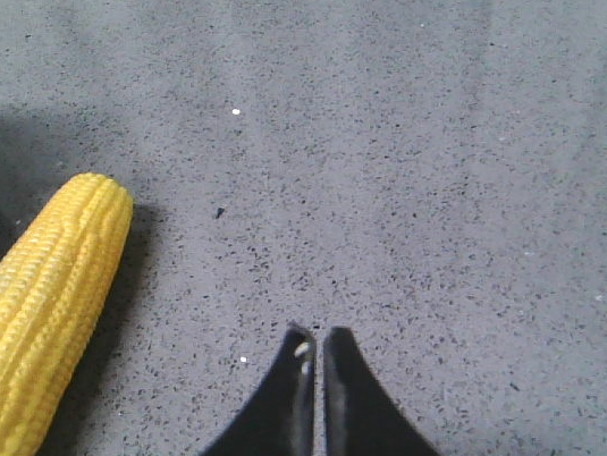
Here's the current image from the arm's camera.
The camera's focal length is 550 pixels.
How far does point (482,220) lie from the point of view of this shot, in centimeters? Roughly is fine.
It's roughly 30cm from the lens.
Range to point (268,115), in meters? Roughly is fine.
Around 0.38m.
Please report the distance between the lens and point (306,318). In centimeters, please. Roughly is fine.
Depth: 27cm.
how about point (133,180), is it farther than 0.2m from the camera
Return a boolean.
True
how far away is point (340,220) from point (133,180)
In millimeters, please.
Straight line: 138mm.
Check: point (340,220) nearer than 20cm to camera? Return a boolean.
False
